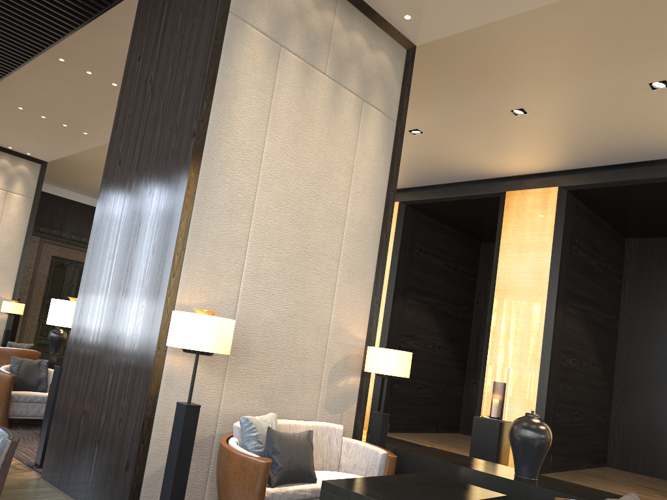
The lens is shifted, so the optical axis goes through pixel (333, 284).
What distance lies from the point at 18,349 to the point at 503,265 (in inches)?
300

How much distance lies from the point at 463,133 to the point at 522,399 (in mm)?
3867

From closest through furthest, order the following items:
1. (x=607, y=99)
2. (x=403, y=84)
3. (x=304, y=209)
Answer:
(x=304, y=209) → (x=403, y=84) → (x=607, y=99)

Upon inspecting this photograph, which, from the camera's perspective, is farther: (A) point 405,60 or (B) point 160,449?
(A) point 405,60

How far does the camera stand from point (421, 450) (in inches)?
193

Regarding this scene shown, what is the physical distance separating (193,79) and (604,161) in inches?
246

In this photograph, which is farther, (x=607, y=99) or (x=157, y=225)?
(x=607, y=99)

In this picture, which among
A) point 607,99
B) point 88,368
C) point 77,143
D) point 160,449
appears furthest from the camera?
point 77,143

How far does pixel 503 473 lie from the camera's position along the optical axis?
14.1 ft

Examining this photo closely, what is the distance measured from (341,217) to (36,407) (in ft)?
12.6

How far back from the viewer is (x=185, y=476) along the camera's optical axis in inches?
131

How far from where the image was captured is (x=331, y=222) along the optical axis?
468 centimetres

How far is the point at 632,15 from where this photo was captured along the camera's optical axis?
4.87 m

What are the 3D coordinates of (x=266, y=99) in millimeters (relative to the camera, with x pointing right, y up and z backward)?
(-486, 1327, -4153)

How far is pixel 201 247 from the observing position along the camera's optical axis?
12.4 ft

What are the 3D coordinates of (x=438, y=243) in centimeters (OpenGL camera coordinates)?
(206, 80, -1138)

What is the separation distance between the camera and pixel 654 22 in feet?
16.1

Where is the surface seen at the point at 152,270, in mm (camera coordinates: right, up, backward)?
(-1178, 89, -3746)

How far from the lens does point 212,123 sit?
3820 mm

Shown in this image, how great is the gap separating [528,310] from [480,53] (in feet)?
13.5

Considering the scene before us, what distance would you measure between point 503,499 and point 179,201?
8.91 feet

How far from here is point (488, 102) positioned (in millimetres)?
6773

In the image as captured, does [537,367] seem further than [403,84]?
Yes
